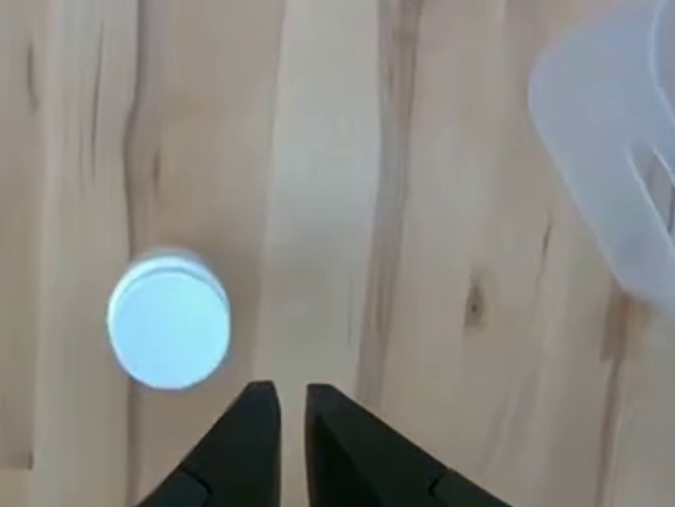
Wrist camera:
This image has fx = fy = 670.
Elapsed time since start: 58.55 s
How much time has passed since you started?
58.55 seconds have passed since I started.
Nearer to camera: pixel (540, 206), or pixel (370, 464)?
Pretty sure it's pixel (370, 464).
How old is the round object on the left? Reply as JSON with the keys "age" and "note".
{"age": null, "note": "The photo doesn't show how old it is, so I can't tell."}
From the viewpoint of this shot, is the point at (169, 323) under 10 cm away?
no
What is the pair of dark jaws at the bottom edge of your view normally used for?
Gripping and picking up objects.
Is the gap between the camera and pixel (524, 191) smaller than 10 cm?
no
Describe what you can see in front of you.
I'm looking down at a light wooden surface with visible grain and a few knots. A round, pale object stands on the left, and part of a translucent plastic item shows at the upper right. The dark tips of my gripper reach in from the bottom edge.
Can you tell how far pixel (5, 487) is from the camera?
Its depth is about 25.5 cm.
